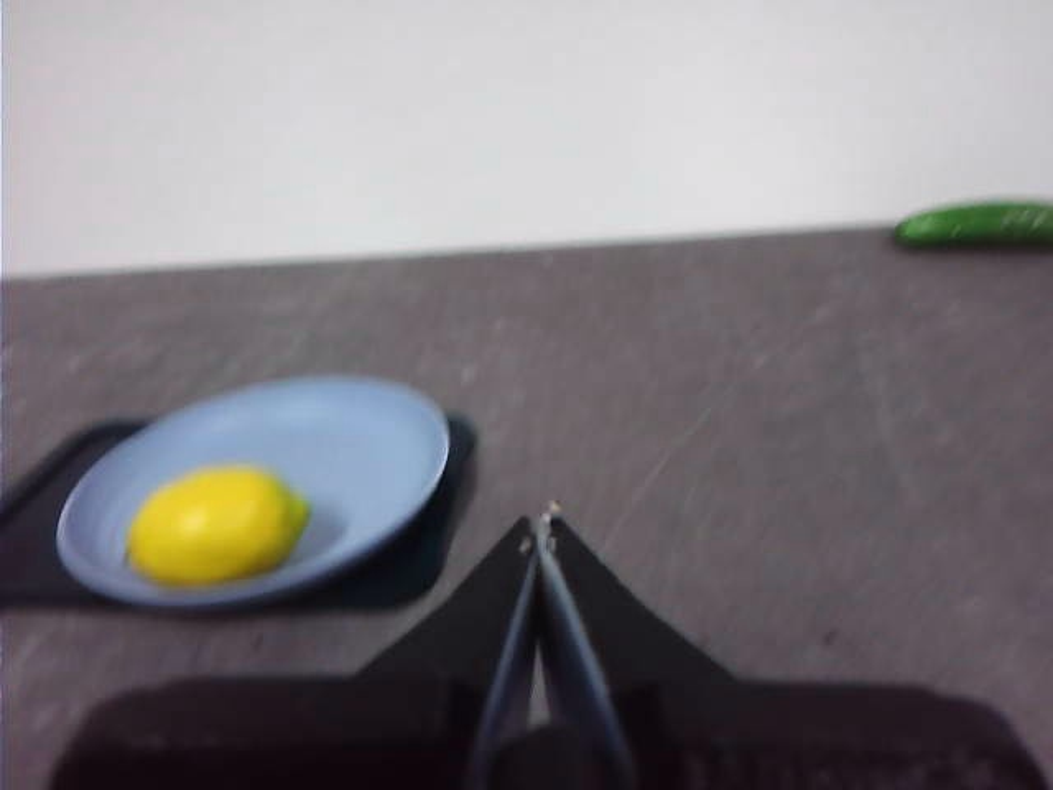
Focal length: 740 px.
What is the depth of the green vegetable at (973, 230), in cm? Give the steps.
Actual size ~ 4.4 cm
Opposite edges: (973, 203), (973, 247)
Size in the image = 247 - 203 = 44 px
Depth = focal length * actual size / size in the image = 740 * 4.4 / 44 = 74.0 cm
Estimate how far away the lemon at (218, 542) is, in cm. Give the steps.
Actual size ~ 5.7 cm
Opposite edges: (206, 468), (225, 583)
Size in the image = sqrt((225 - 206)**2 + (583 - 468)**2) = 117 px
Depth = focal length * actual size / size in the image = 740 * 5.7 / 117 = 36.1 cm
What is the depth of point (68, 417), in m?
0.55
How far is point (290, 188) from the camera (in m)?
0.78
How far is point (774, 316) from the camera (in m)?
0.61
